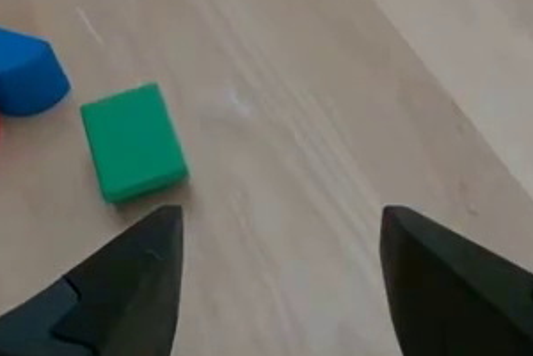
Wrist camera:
The physical width of the green block comes out to 30 mm.
The distance between the lens and the green block is 200 mm.
